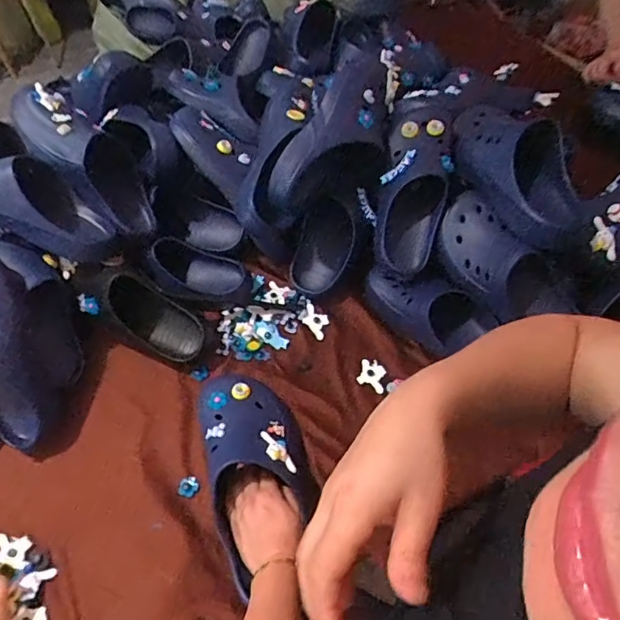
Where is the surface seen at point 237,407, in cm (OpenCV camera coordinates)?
(-9.7, 13.1, 68.5)

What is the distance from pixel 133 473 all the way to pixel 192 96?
2.209ft

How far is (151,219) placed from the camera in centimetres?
86.6

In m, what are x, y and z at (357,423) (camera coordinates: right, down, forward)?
(0.067, 0.161, 0.725)

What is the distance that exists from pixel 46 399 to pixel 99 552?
222 millimetres

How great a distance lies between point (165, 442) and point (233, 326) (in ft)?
0.68

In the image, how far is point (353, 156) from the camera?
2.442 feet

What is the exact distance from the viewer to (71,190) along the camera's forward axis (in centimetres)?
78.0

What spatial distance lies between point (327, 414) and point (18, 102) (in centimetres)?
67.0

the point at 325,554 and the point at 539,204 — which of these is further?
the point at 539,204

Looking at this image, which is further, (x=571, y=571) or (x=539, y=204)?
(x=539, y=204)

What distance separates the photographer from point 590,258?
72.7cm

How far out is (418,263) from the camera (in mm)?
774

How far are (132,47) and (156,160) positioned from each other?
958mm

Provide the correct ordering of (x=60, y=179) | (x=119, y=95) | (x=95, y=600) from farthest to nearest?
1. (x=119, y=95)
2. (x=60, y=179)
3. (x=95, y=600)

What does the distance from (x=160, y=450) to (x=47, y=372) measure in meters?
0.20

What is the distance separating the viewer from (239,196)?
861mm

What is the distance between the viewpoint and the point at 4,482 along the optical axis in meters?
0.72

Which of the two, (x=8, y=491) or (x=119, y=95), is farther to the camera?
(x=119, y=95)

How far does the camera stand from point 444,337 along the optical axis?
791 millimetres

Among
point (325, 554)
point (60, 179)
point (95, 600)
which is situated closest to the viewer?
point (325, 554)

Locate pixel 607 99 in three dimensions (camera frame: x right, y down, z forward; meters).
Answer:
(0.536, -0.379, 0.922)

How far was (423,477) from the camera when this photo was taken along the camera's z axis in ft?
1.01
